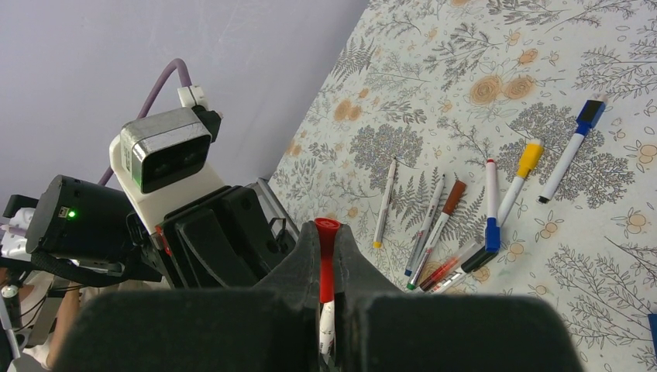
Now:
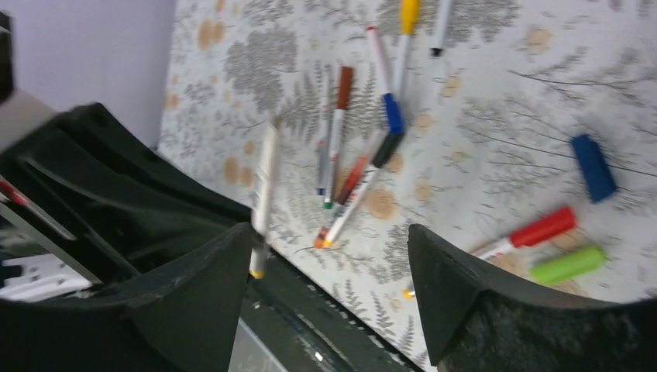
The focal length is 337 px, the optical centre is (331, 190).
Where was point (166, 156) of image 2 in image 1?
[273, 190]
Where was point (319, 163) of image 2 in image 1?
[413, 249]
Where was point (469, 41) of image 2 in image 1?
[575, 201]
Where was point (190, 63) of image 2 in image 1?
[321, 127]
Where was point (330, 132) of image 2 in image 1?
[431, 227]
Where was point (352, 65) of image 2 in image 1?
[466, 182]
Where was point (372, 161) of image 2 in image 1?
[462, 265]
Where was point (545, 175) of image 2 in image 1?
[618, 335]
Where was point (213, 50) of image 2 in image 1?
[345, 125]
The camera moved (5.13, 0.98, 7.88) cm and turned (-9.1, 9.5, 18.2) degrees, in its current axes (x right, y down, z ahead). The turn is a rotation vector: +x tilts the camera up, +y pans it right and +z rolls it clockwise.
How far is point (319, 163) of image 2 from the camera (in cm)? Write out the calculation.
Match in image 1: (413, 249)
Lens distortion: small
With the camera's turn undone = (413, 249) rotated by (9.1, -9.5, -18.2) degrees = (361, 176)
Parallax in x = 361 - 319 = 42 px
Pixels from centre = 361 - 331 = 30 px
Depth = (focal length · move right - pixels from centre · move ahead) / parallax = (337 · 5.13 - 30 · 7.88) / 42 = (1728.81 - 236.4) / 42 = 1492.41 / 42 = 35.5 cm
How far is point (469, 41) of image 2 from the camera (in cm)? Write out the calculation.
Match in image 1: (575, 201)
Lens distortion: small
With the camera's turn undone = (575, 201) rotated by (9.1, -9.5, -18.2) degrees = (488, 86)
Parallax in y = 86 - 41 = 45 px
Pixels from centre = 86 - 190 = -104 px
Depth = (focal length · move down - pixels from centre · move ahead) / parallax = (337 · 0.98 - (-104) · 7.88) / 45 = (330.26 - (-819.52)) / 45 = 1149.78 / 45 = 25.6 cm
